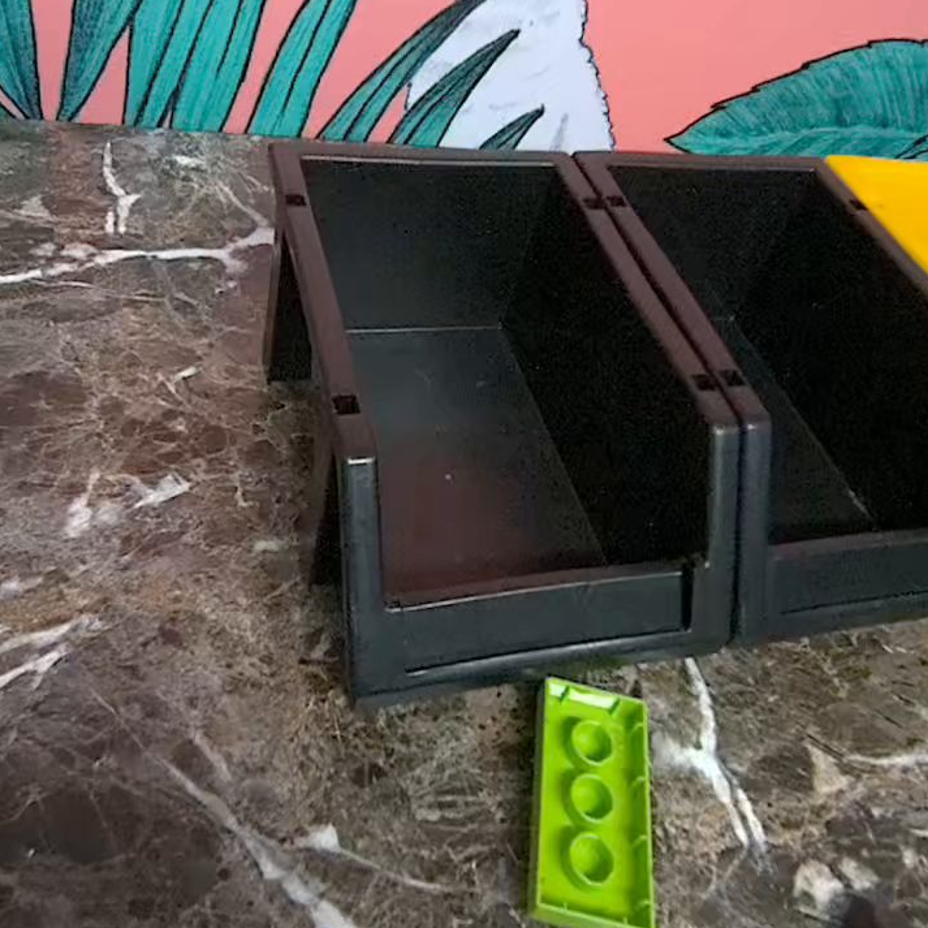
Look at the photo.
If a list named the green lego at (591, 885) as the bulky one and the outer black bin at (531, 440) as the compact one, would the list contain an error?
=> yes
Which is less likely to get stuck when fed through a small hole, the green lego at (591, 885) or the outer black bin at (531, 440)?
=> the green lego
